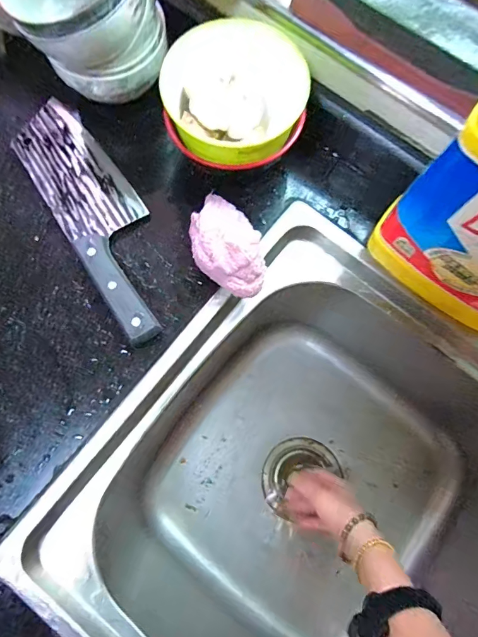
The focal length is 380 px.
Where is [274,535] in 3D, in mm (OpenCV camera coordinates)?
(47, 290, 511)

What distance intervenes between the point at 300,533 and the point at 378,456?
0.149 metres

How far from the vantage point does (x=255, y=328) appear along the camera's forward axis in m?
0.542

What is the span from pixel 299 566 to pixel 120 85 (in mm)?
597

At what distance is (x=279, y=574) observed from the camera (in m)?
0.498

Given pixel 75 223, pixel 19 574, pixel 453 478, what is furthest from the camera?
pixel 453 478

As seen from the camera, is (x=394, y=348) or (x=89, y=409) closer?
(x=89, y=409)

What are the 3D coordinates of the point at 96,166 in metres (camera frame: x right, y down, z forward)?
(-0.146, -0.154, 0.392)

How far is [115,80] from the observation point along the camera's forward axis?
1.172 feet

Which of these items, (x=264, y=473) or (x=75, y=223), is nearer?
(x=75, y=223)

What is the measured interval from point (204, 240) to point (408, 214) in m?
0.166

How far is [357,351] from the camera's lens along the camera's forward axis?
545 millimetres

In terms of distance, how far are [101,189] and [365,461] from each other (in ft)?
1.540

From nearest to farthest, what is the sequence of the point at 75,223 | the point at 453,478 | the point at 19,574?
the point at 19,574 → the point at 75,223 → the point at 453,478

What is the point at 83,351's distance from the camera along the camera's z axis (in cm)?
36.1

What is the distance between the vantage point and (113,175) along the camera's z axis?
39.1cm

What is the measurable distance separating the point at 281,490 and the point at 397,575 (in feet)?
0.608

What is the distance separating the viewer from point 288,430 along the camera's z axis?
54.6 centimetres

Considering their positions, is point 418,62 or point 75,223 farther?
point 75,223

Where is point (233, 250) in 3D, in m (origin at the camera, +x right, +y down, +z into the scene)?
(-0.005, -0.058, 0.330)

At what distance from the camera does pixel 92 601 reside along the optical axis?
1.047ft

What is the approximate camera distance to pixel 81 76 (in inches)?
13.75

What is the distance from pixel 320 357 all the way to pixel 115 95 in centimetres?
40.4
